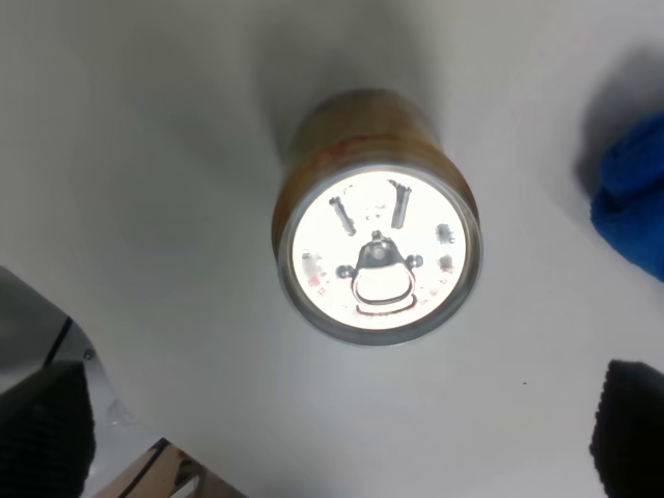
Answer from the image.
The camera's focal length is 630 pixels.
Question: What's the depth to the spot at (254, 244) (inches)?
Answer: Somewhere near 10.9 inches.

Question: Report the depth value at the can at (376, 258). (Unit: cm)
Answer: It's about 18.3 centimetres away.

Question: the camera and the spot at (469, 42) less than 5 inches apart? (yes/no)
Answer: No.

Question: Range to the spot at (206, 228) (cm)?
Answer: It's 27.3 centimetres away.

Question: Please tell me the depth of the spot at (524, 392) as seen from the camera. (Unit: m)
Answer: It's about 0.313 metres away.

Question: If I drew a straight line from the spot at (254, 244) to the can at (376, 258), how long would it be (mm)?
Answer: Around 104 millimetres.

